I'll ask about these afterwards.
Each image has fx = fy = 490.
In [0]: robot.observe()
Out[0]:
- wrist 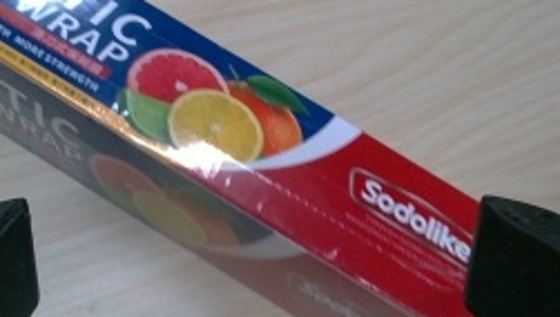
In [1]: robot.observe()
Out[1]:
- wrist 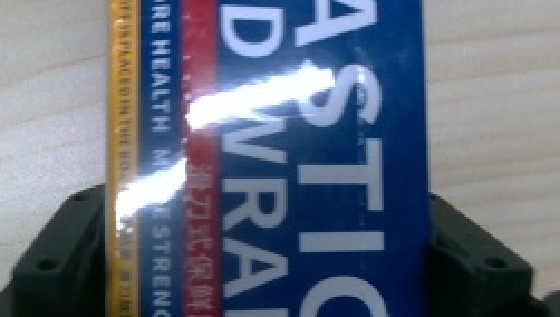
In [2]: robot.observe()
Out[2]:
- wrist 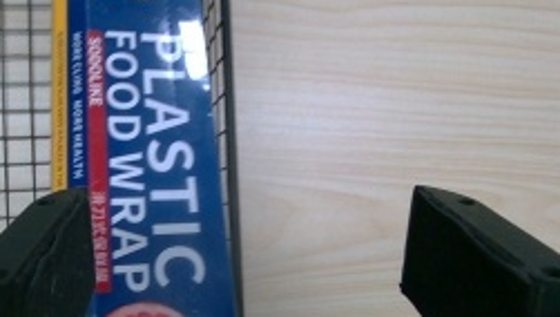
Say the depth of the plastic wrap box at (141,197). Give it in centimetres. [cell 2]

13.8

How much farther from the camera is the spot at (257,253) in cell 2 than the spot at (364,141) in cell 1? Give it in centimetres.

16.9

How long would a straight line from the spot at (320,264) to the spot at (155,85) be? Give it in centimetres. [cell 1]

3.8

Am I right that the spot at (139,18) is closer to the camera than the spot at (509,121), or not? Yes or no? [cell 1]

yes

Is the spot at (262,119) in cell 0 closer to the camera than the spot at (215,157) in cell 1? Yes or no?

no

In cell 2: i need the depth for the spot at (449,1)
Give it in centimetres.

29.8

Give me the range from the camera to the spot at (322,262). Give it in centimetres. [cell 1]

7.6

